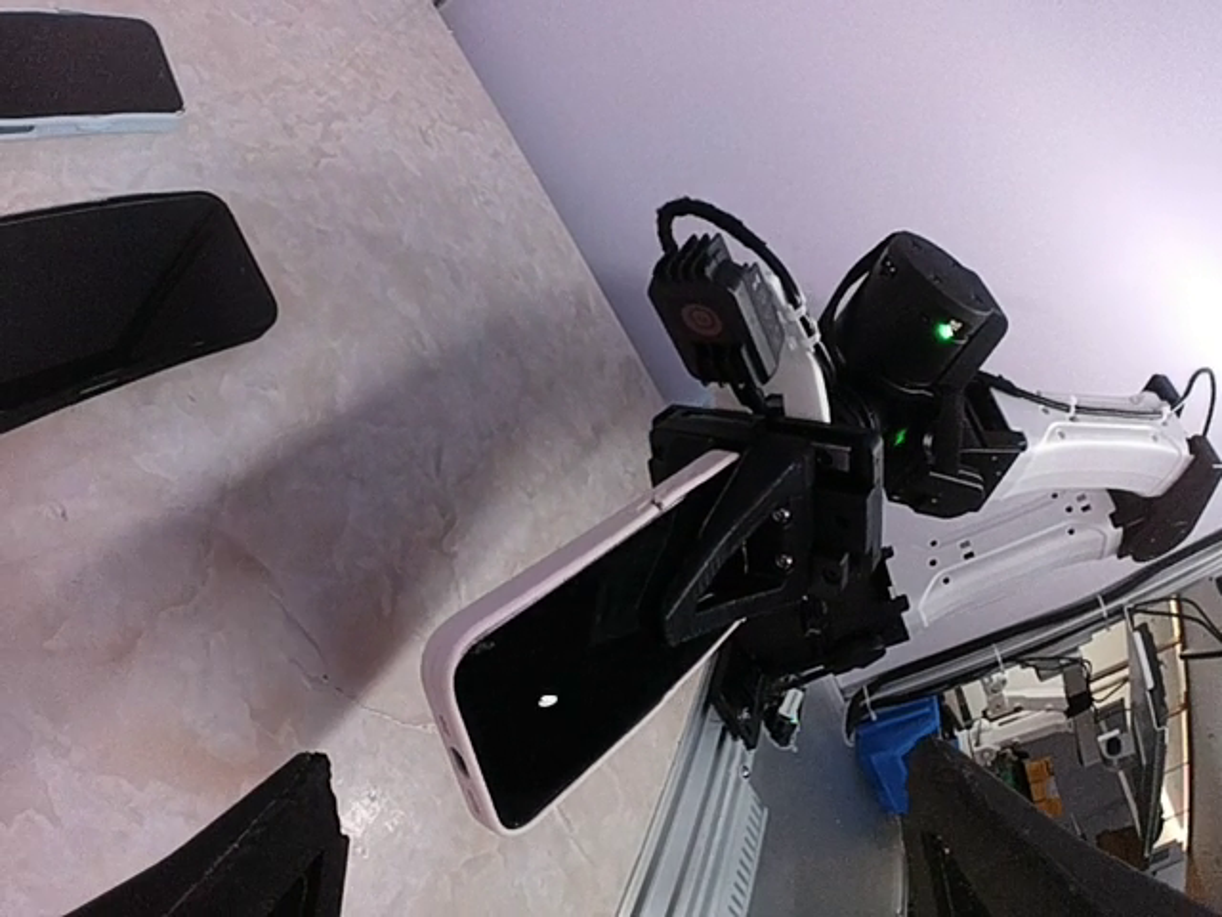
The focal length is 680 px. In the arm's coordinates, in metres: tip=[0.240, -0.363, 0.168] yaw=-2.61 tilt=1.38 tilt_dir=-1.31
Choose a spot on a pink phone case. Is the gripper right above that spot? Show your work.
Pink phone case: at (531, 583)
Where the gripper would land: (200, 838)
Offset right in the image ≈ 0.022 m
Offset up in the image ≈ 0.069 m
Image right, in the arm's axes = (cos(yaw), sin(yaw)) = (cos(-2.61), sin(-2.61)) = (-0.862, -0.507)
Image up, in the arm's axes = (-sin(yaw), cos(yaw)) = (0.507, -0.862)
Move = offset right × image right + offset up × image up = 0.022 × (-0.862, -0.507) + 0.069 × (0.507, -0.862) = (0.016, -0.071) m
Target = tip + move = (0.240, -0.363) + (0.016, -0.071) = (0.256, -0.434) m
Length of the move = √(0.016² + (-0.071)²) = 0.073 m
Lined up (within 0.02 m)? 0.073 ≥ 0.02, so no
